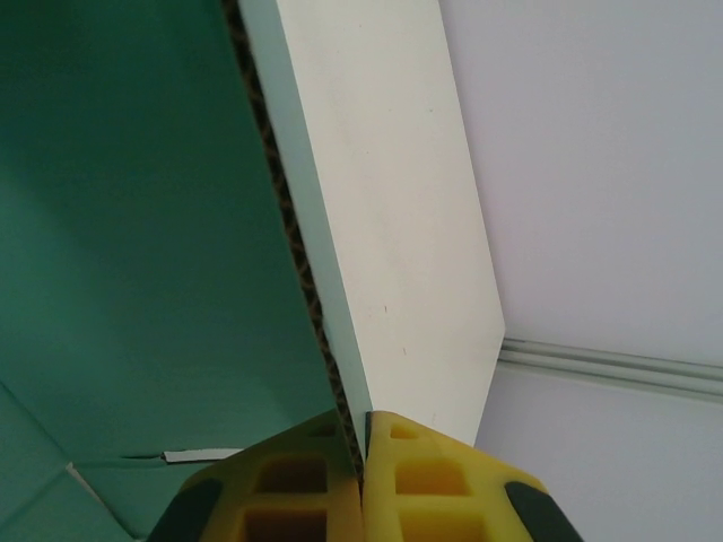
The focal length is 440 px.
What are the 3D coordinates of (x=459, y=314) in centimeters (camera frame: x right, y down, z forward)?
(10.2, 4.7, 47.3)

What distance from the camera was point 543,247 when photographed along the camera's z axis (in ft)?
1.821

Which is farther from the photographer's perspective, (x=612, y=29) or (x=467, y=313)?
(x=467, y=313)

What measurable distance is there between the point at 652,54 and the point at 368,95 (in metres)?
0.248

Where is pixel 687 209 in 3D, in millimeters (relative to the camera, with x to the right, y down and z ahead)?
(329, -62, 444)

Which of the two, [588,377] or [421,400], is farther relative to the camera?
[588,377]

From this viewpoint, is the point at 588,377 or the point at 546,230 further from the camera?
the point at 588,377

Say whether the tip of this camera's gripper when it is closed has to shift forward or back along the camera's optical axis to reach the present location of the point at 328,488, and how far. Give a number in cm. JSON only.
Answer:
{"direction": "back", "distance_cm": 3.0}

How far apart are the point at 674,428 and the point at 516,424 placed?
19.5cm

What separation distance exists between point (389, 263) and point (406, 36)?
0.562 feet

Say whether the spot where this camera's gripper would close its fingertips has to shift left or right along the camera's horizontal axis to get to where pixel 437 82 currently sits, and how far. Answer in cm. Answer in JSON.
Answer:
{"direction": "right", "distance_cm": 6.4}

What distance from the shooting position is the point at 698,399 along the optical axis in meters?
0.587

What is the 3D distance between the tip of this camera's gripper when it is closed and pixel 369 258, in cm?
21.3

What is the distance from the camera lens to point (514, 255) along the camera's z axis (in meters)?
0.584

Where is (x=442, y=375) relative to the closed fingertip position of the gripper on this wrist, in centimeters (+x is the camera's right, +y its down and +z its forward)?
(7.7, 6.9, 34.5)

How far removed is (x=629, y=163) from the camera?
1.417 feet

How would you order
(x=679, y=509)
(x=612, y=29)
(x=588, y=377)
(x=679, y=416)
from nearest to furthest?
(x=612, y=29)
(x=679, y=509)
(x=679, y=416)
(x=588, y=377)

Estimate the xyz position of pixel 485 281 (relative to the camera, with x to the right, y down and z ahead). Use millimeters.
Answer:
(153, 14, 556)

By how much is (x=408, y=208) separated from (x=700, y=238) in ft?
1.120

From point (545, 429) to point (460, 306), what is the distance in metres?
0.273

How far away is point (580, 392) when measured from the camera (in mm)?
640

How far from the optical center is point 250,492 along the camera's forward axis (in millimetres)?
62

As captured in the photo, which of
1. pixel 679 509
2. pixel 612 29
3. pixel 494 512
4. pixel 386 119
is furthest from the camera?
pixel 679 509

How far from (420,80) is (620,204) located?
26.9 centimetres

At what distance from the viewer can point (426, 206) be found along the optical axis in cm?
38.1

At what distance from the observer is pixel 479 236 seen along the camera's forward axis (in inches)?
20.66

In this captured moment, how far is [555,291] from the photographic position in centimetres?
60.3
